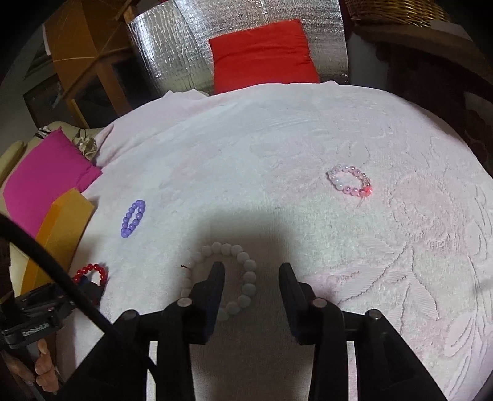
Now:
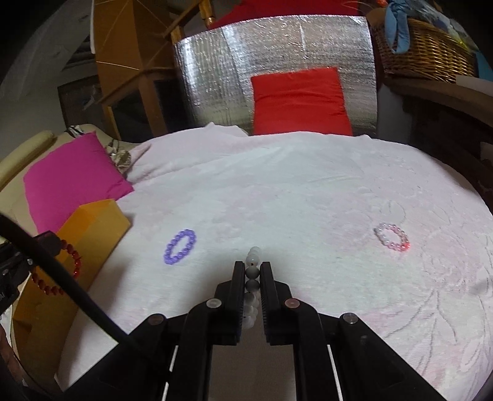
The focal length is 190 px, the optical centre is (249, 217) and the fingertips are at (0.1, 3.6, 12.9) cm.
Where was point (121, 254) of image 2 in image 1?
[88, 238]
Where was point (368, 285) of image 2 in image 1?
[313, 239]
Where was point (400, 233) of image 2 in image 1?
[360, 176]
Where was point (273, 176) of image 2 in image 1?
[222, 131]
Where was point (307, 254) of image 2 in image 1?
[242, 206]
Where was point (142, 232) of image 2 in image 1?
[104, 212]
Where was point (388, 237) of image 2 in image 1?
[344, 180]
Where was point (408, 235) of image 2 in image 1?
[371, 178]
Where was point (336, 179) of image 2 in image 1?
[288, 124]
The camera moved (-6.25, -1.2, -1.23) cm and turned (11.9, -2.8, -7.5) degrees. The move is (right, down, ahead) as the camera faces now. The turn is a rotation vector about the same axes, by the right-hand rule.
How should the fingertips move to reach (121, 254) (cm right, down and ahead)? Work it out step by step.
Match in image 1: (88, 238)
Lens distortion: too large to triangulate
Depth ≈ 26.1 cm
Right of the camera ≈ -21.5 cm
Down from the camera ≈ 6.3 cm
Offset = (right, down, depth) - fingertips = (-21.5, 6.3, 26.1) - (0.1, 3.6, 12.9) = (-21.6, 2.7, 13.2) cm
Between the fingers? no
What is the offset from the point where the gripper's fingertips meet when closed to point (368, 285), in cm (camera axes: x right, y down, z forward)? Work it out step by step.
Match in image 1: (313, 239)
Lens distortion: too large to triangulate
Depth ≈ 15.2 cm
Right of the camera ≈ 11.7 cm
Down from the camera ≈ 6.7 cm
Offset = (right, down, depth) - fingertips = (11.7, 6.7, 15.2) - (0.1, 3.6, 12.9) = (11.6, 3.1, 2.3) cm
Between the fingers? no
